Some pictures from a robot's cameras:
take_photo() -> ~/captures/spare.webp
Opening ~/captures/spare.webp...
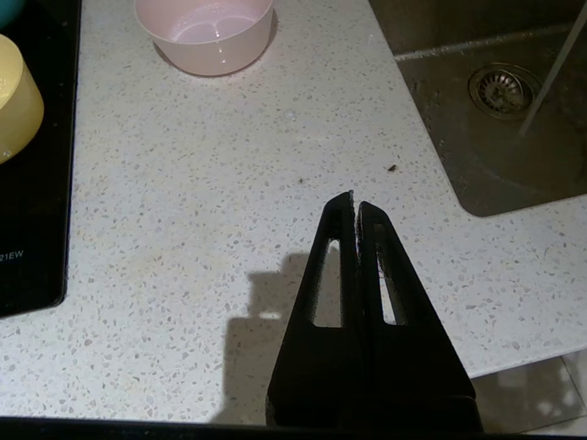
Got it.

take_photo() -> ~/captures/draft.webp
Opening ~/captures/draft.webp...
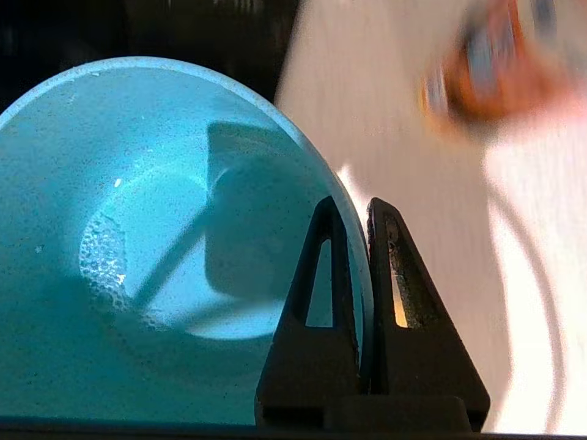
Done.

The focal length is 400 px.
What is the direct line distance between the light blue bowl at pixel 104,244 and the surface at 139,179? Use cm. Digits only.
3.5

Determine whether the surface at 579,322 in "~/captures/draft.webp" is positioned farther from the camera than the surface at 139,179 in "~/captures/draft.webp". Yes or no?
Yes.

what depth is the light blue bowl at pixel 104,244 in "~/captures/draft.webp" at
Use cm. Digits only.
19.2

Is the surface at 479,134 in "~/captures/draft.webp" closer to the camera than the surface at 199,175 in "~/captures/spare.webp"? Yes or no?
Yes.

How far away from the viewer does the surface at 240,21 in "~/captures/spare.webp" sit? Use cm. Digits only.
41.2

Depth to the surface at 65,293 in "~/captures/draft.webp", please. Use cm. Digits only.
18.6

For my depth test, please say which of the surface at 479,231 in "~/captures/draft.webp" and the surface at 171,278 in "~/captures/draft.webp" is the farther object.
surface at 479,231 in "~/captures/draft.webp"

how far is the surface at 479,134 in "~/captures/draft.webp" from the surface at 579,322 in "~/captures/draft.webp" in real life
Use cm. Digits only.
15.5

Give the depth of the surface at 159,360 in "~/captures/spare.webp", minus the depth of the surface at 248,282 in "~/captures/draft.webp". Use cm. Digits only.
8.0

